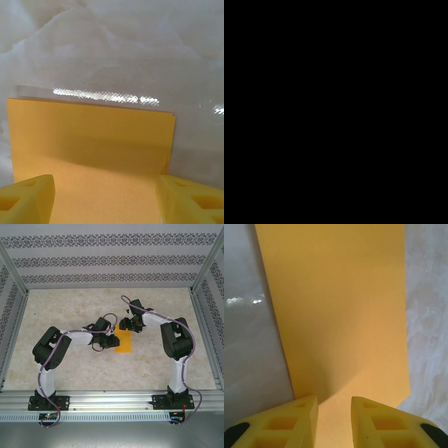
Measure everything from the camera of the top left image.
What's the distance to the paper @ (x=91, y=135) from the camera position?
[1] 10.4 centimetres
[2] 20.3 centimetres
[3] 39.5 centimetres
1
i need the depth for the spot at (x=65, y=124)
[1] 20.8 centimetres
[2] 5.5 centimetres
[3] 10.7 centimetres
3
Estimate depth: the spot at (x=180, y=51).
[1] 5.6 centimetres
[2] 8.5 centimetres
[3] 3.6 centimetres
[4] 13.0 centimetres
2
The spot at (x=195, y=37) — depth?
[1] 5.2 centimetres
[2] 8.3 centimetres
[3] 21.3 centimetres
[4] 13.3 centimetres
2
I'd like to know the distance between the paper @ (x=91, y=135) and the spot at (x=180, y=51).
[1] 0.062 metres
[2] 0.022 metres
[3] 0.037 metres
1
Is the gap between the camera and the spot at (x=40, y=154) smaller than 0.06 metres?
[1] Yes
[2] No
2
